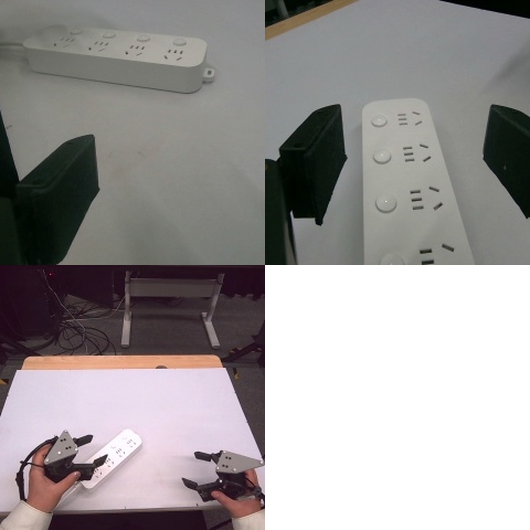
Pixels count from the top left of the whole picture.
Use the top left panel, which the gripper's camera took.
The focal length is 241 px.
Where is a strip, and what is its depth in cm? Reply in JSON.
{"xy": [117, 56], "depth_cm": 24.4}
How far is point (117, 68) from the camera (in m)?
0.249
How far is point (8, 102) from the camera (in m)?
0.240
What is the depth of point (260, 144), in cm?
20.1
